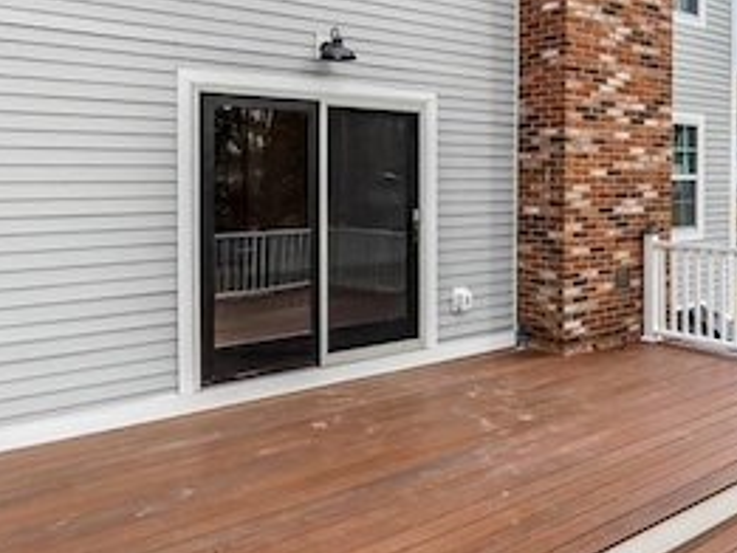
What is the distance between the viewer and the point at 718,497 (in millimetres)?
3372

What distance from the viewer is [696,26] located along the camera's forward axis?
866 centimetres

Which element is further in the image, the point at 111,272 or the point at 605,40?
the point at 605,40

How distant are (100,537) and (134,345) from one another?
1623mm

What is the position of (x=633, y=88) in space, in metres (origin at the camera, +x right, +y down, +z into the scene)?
(2.11, -1.50, 6.11)

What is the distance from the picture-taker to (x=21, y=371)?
4788mm

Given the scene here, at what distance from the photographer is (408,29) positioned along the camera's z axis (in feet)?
18.8

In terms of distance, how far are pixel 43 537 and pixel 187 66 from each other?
258 centimetres

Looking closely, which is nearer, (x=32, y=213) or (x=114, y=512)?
(x=114, y=512)

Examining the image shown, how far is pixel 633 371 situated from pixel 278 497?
2709mm

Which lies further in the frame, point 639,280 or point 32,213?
point 639,280

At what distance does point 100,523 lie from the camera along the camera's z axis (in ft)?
12.2

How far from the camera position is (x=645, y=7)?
6.08 m

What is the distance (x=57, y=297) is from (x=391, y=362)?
2.08 m

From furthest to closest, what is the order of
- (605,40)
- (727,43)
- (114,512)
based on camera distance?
(727,43)
(605,40)
(114,512)

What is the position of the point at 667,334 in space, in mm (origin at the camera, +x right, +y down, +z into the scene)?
(2391, 478, 6233)

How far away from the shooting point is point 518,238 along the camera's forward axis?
20.6ft

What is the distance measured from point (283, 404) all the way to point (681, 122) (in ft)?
19.8

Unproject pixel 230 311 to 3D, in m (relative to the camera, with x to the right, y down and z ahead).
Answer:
(-0.76, 0.19, 5.31)

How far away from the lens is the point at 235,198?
5.23 meters

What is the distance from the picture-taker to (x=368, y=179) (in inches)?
224

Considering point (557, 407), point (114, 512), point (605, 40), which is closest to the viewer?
point (114, 512)

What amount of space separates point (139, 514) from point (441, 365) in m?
2.61
